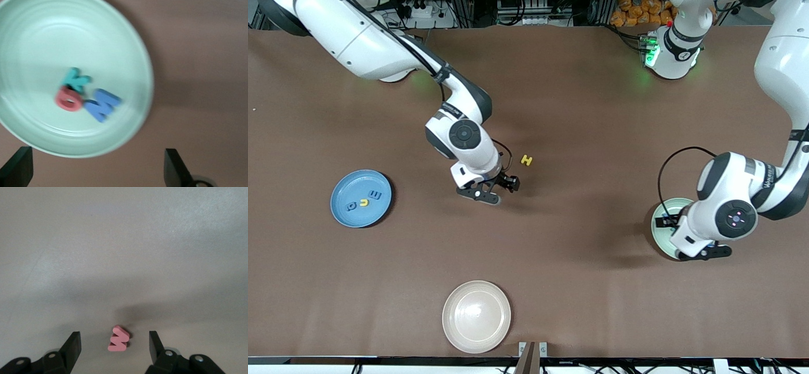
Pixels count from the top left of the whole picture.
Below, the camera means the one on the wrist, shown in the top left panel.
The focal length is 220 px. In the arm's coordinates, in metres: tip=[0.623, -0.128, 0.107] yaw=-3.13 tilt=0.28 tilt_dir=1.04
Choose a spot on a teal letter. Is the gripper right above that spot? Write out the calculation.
Teal letter: at (75, 80)
Where the gripper would land: (116, 100)
Error right in the image ≈ -0.046 m
Error up in the image ≈ 0.024 m
Image right, in the arm's axes = (cos(yaw), sin(yaw)) = (cos(-3.13), sin(-3.13)) = (-1.000, -0.012)
Image up, in the arm's axes = (-sin(yaw), cos(yaw)) = (0.012, -1.000)
Move = error right × image right + error up × image up = -0.046 × (-1.000, -0.012) + 0.024 × (0.012, -1.000) = (0.046, -0.023) m
Goal = tip + move = (0.623, -0.128) + (0.046, -0.023) = (0.669, -0.151) m
Distance to move = √(0.046² + (-0.023)²) = 0.051 m
Lined up (within 0.02 m)? 0.051 ≥ 0.02, so no
